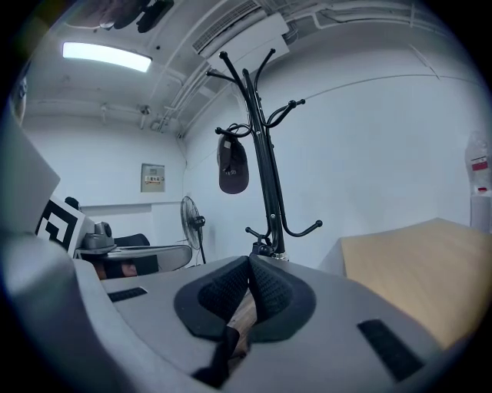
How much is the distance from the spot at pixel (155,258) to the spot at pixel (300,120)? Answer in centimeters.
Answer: I get 142 centimeters.
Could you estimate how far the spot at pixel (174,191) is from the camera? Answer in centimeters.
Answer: Looks like 227 centimeters.
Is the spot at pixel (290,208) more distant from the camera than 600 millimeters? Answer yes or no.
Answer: yes
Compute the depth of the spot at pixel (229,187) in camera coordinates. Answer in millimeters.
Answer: I'd estimate 474 millimeters.
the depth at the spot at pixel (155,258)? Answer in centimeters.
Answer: Depth: 10 centimeters.
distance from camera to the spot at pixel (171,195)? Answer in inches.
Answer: It's 87 inches away.
